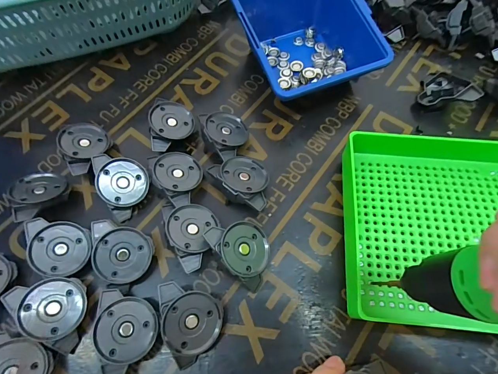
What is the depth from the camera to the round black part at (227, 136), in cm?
28.3
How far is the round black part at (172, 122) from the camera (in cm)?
28.7
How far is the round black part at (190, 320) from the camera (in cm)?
21.4
